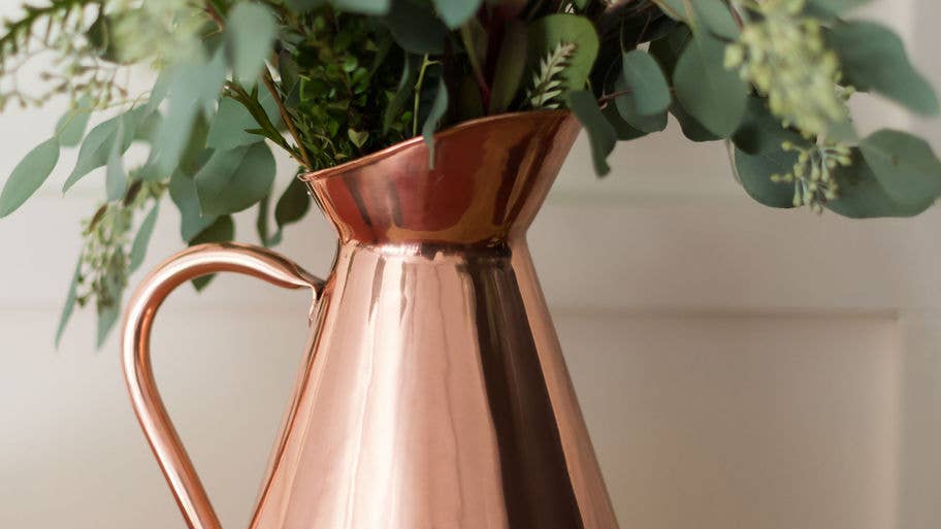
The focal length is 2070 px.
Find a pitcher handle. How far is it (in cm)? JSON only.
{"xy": [152, 398], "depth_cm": 91.3}
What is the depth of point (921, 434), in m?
1.13
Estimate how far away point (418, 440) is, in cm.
83.6
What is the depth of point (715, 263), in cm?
112.3
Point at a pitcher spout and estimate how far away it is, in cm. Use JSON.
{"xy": [451, 183], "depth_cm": 82.2}
